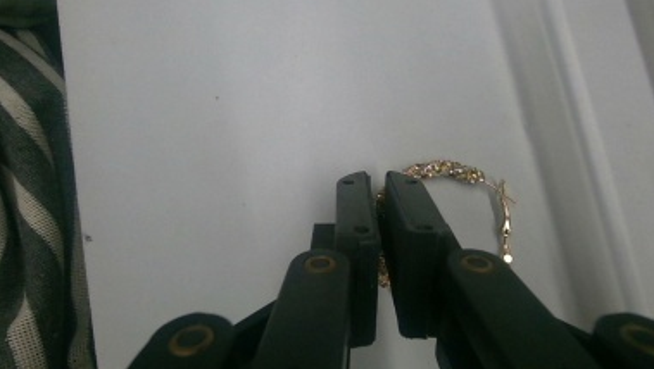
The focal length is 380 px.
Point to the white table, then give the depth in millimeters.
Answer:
(232,102), 118 millimeters

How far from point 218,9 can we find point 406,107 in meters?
0.07

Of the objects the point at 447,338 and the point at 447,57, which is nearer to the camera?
the point at 447,338

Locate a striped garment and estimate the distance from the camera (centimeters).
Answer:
(9, 187), 15.0 centimeters

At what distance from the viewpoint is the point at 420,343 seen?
0.11 m

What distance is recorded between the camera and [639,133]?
4.44 inches

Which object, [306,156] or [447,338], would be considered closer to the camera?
[447,338]

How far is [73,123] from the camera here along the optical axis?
0.12 m

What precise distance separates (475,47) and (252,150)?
0.08 meters

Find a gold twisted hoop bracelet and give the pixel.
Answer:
(454, 175)

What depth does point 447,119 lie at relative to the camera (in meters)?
0.12

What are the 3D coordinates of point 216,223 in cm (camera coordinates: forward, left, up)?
(11.4, 3.3, -1.2)

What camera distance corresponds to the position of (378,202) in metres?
0.10

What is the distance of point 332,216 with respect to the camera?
11.3 cm

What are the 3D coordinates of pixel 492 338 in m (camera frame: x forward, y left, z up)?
(0.049, -0.022, -0.020)

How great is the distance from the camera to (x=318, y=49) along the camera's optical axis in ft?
0.39

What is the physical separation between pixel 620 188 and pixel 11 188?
217 mm

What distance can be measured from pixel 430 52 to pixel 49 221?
15.5 centimetres

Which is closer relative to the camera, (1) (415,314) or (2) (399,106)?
(1) (415,314)

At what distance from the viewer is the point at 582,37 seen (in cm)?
11.7
